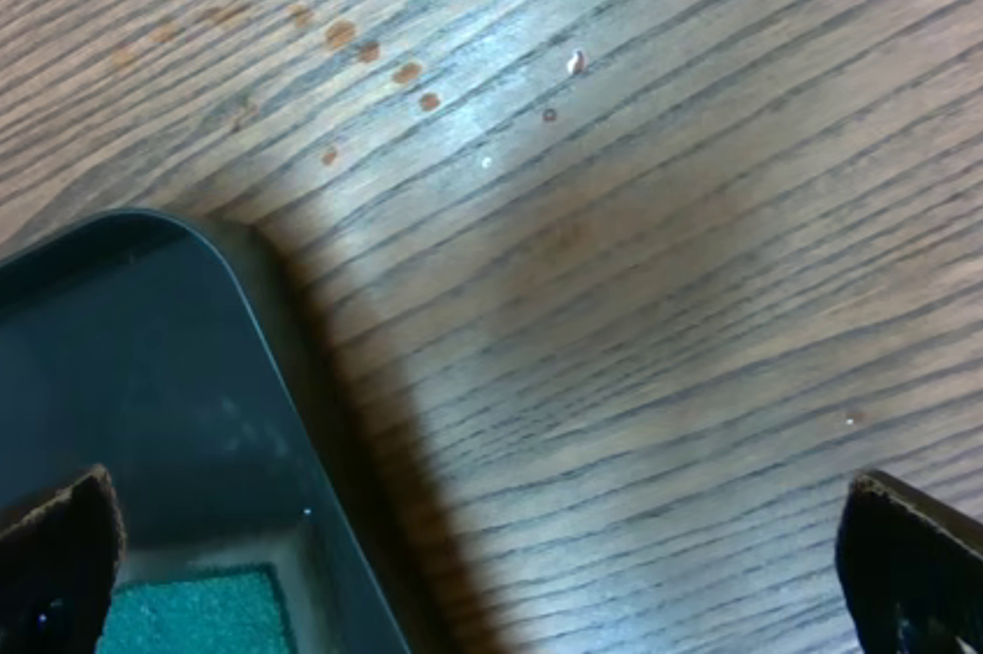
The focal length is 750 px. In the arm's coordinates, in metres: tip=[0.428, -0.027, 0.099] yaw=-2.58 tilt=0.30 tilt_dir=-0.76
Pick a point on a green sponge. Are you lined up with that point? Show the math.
Green sponge: at (207, 615)
Where the gripper would land: (508, 313)
Error right in the image ≈ -0.072 m
Error up in the image ≈ -0.072 m
Image right, in the arm's axes = (cos(yaw), sin(yaw)) = (cos(-2.58), sin(-2.58)) = (-0.846, -0.533)
Image up, in the arm's axes = (-sin(yaw), cos(yaw)) = (0.533, -0.846)
Move = error right · image right + error up · image up = -0.072 · (-0.846, -0.533) + (-0.072) · (0.533, -0.846) = (0.023, 0.099) m
Goal = tip + move = (0.428, -0.027) + (0.023, 0.099) = (0.451, 0.072) m
Distance to move = √(0.023² + 0.099²) = 0.102 m
Lined up (within 0.02 m)? 0.102 ≥ 0.02, so no
